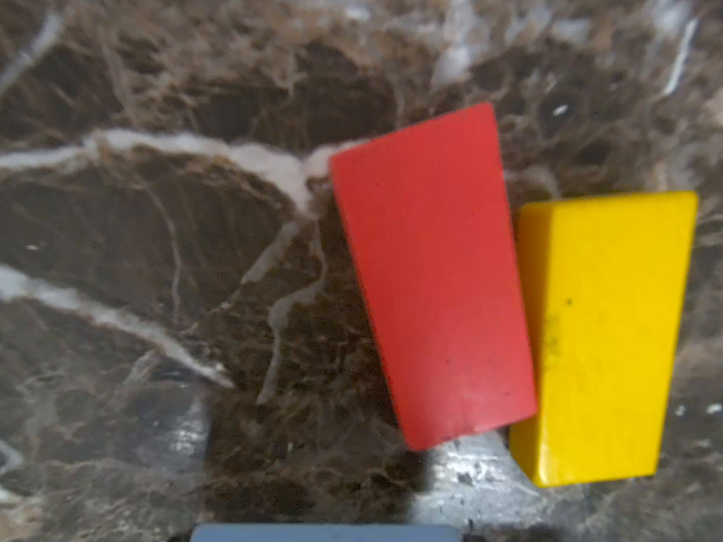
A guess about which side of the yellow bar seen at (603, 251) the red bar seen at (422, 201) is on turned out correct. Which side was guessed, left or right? left
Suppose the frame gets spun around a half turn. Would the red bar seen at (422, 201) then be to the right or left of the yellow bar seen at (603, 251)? right
